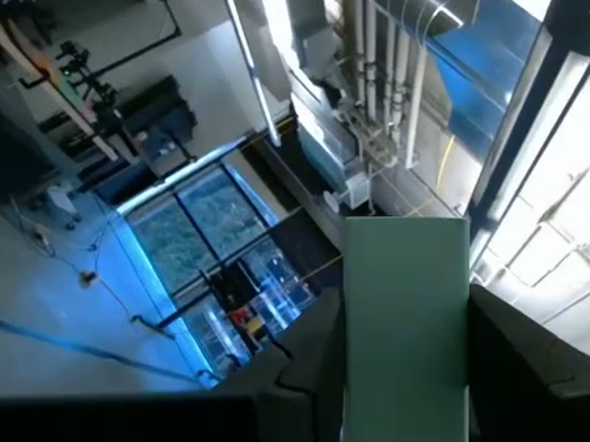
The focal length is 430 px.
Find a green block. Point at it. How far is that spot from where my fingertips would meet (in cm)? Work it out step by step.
Where the fingertips would meet: at (397, 309), depth ≈ 11.0 cm
Green block: at (404, 251), depth ≈ 9.4 cm
Ahead = object depth - fingertip depth = 9.4 - 11.0 = -1.6 cm
Right of the fingertips ≈ 0.0 cm
Down from the fingertips ≈ -1.6 cm
Distance = sqrt(ahead^2 + right^2 + down^2) = sqrt((-1.6)^2 + 0.0^2 + (-1.6)^2) = 2.3 cm
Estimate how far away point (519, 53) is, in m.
2.561
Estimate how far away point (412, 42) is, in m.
3.246
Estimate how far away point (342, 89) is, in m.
4.466
